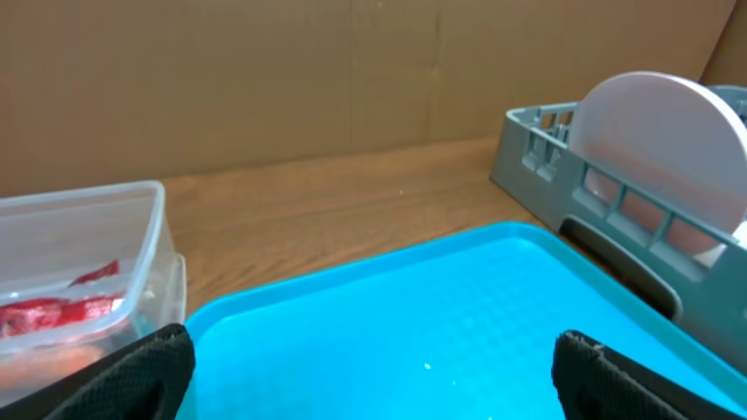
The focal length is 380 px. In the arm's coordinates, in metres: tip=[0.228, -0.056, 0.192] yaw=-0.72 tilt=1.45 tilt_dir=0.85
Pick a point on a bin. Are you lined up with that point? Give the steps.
Bin: at (81, 280)
Going straight down, the gripper lands: below the picture
Offset right in the picture ≈ -0.295 m
Offset up in the picture ≈ 0.223 m
Picture right, in the arm's axes = (cos(yaw), sin(yaw)) = (cos(-0.72), sin(-0.72)) = (0.752, -0.659)
Picture up, in the arm's axes = (-sin(yaw), cos(yaw)) = (0.659, 0.752)
Move = offset right × picture right + offset up × picture up = -0.295 × (0.752, -0.659) + 0.223 × (0.659, 0.752) = (-0.075, 0.362) m
Goal = tip + move = (0.228, -0.056) + (-0.075, 0.362) = (0.153, 0.306) m
Length of the move = √((-0.075)² + 0.362²) = 0.370 m
Lined up (within 0.02 m)? 0.370 ≥ 0.02, so no
